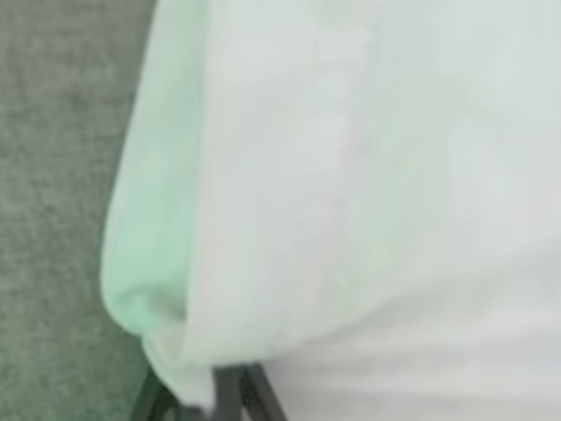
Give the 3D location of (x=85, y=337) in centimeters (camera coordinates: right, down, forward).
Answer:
(-2.2, 1.5, 8.0)

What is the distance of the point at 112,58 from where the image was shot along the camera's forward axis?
0.074 m

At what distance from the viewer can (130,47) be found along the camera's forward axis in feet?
0.244

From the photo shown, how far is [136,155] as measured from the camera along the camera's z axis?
0.252 ft

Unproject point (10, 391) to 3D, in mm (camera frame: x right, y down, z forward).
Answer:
(-31, 21, 80)

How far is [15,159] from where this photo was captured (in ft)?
0.243

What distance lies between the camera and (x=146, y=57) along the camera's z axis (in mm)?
75

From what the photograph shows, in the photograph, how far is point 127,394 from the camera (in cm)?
8.4

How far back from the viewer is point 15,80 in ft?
0.239

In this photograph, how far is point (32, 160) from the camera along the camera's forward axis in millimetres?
75

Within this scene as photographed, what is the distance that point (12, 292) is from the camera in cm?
7.7
